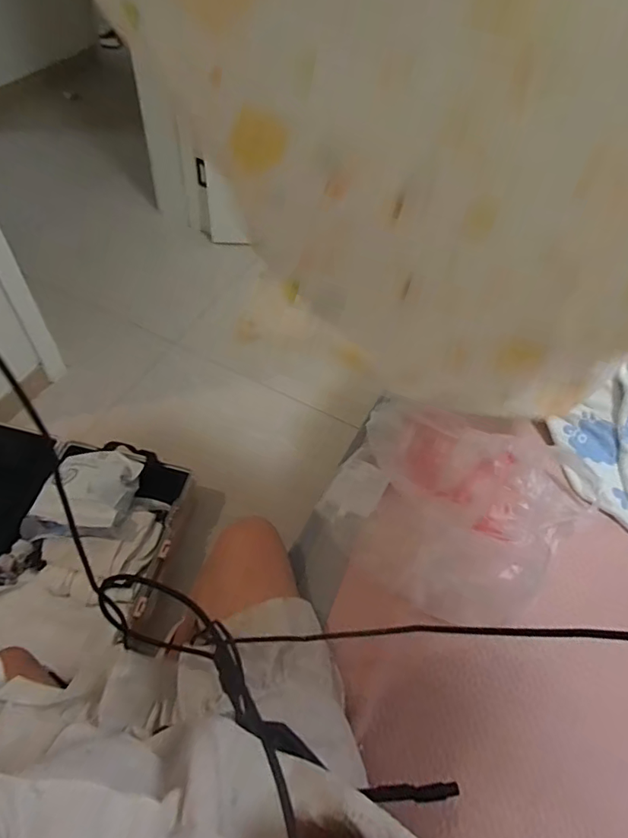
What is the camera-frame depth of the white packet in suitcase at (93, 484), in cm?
113.6
